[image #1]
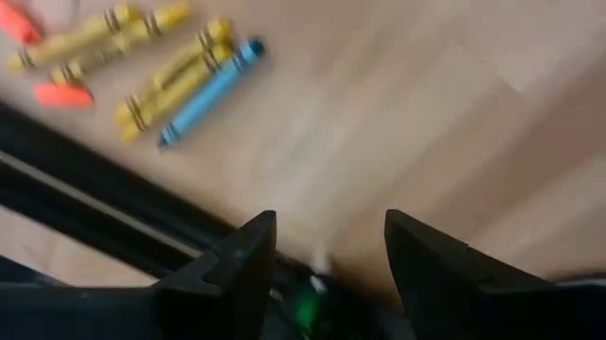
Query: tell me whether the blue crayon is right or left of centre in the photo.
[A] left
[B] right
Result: A
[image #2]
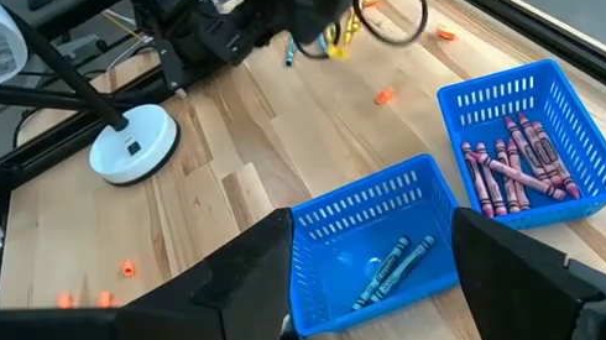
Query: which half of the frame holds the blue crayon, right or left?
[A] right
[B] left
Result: A
